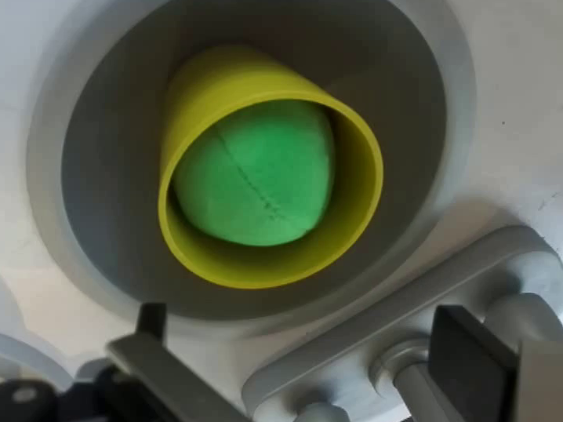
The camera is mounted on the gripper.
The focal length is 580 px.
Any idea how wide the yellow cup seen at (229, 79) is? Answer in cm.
7.3 centimetres
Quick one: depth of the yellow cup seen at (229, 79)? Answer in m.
0.173 metres
